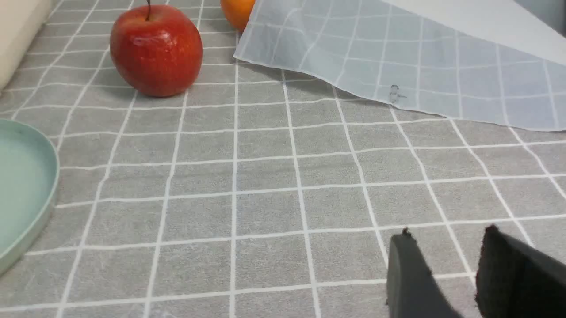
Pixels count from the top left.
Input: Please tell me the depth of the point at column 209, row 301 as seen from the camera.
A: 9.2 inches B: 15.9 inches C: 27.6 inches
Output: A: 9.2 inches
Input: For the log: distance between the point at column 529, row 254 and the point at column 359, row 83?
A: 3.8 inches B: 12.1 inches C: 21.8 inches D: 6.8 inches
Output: B: 12.1 inches
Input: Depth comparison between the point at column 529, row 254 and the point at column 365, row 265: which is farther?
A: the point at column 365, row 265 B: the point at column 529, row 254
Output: A: the point at column 365, row 265
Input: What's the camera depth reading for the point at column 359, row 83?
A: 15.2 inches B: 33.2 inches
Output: A: 15.2 inches
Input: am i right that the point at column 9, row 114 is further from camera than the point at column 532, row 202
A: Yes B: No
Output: A: Yes
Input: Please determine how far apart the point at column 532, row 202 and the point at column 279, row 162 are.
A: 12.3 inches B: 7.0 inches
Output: B: 7.0 inches
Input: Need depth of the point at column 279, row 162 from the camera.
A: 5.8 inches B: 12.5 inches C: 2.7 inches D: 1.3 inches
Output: B: 12.5 inches
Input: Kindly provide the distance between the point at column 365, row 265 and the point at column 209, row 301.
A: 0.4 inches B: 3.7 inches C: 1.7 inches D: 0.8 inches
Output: B: 3.7 inches
